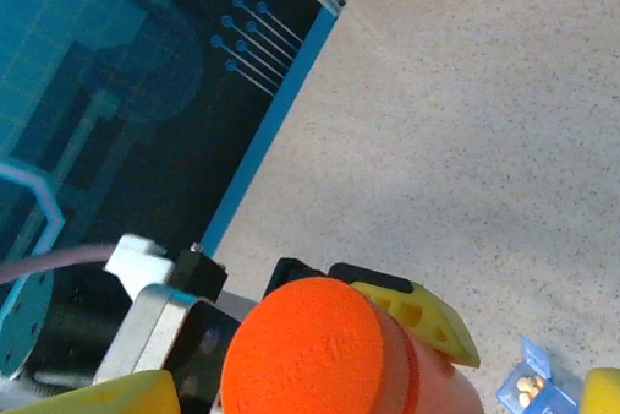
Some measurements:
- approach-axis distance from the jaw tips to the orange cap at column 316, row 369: 2.1 cm
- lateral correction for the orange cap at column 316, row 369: Left
